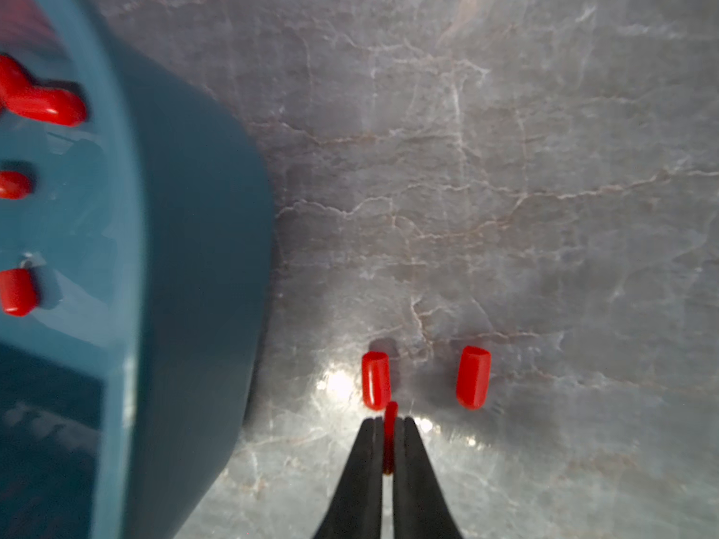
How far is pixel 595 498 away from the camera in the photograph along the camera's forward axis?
0.340 ft

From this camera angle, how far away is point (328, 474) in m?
0.13

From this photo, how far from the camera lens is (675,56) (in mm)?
83

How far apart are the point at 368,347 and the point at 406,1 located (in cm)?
10.8

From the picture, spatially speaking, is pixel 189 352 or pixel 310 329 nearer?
pixel 189 352

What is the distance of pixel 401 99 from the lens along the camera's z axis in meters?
0.10

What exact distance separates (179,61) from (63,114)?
0.146ft

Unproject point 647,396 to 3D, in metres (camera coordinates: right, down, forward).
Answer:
(0.091, 0.038, 0.096)

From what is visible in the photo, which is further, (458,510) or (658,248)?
(458,510)

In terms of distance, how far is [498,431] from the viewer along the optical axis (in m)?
0.11

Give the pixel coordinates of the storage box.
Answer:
[192, 227]

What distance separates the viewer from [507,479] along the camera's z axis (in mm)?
110

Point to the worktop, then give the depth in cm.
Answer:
(568, 177), 9.3 cm

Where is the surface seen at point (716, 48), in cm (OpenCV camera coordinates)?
(10.0, -5.8, 8.1)

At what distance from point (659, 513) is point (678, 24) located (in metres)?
0.14

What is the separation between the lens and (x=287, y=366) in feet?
0.41

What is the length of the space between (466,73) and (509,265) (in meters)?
0.06

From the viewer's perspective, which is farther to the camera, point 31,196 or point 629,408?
point 31,196

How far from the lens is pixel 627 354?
9.6 centimetres
